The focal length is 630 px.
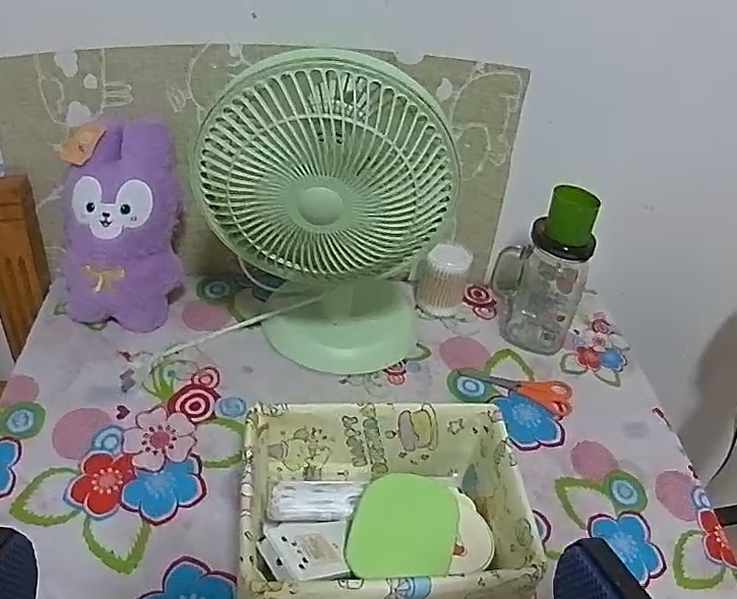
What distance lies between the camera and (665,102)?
69.2cm

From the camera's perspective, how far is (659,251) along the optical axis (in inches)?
32.52

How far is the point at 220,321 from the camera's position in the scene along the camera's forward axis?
68.3 cm

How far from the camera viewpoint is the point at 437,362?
2.185 feet

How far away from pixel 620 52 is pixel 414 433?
50.3 cm

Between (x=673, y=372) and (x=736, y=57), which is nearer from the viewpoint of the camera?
(x=736, y=57)

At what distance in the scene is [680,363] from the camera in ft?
3.17

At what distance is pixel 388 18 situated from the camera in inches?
23.90

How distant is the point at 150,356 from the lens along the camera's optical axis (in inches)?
24.56

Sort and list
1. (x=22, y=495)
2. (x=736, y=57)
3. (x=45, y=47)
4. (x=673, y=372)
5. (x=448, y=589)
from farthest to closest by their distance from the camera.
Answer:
(x=673, y=372) → (x=736, y=57) → (x=45, y=47) → (x=22, y=495) → (x=448, y=589)

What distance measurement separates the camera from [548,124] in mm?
699

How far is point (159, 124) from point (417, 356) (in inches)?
14.79

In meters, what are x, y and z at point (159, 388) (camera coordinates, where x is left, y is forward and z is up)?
(0.205, 0.586, -0.087)

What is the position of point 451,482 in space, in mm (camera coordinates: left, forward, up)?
(-73, 513, -154)

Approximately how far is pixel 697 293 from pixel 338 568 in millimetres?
753

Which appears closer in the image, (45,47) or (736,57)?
(45,47)

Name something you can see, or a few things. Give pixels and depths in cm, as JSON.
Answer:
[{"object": "small cup", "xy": [444, 280], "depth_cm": 70.7}, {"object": "green lid", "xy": [407, 529], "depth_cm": 41.0}]

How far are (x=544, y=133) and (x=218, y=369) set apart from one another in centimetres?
45.9
